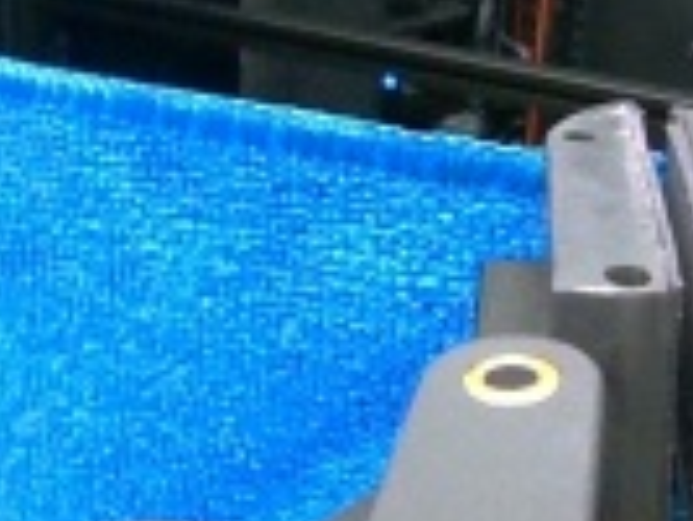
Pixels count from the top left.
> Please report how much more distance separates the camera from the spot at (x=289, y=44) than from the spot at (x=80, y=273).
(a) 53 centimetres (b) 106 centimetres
b
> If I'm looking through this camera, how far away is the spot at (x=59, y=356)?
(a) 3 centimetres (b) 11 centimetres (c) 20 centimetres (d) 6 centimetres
c
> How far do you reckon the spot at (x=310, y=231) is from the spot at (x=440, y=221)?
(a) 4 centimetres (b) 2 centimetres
b
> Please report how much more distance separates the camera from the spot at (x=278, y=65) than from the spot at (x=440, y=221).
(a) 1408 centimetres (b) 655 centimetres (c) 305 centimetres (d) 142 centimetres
d
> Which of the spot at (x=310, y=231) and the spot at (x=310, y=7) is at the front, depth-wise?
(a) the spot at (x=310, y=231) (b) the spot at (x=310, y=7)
a
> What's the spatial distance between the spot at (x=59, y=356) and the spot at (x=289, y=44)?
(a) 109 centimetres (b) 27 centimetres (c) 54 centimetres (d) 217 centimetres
a
